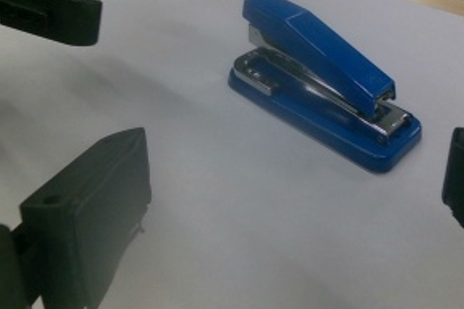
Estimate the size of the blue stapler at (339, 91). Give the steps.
Real span ≈ 13.0 cm
Edges: (249, 37), (419, 139)
Apparent span = √((419 - 249)² + (139 - 37)²) = 198 px
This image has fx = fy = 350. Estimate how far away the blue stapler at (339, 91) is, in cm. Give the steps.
Depth = focal length · real span / apparent span = 350 · 13.0 / 198 = 23.0 cm
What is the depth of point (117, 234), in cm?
7.6
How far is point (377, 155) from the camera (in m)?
0.187
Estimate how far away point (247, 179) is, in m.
0.189
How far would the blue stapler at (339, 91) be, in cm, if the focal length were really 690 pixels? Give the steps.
Depth = focal length · real span / apparent span = 690 · 13.0 / 198 = 45.3 cm
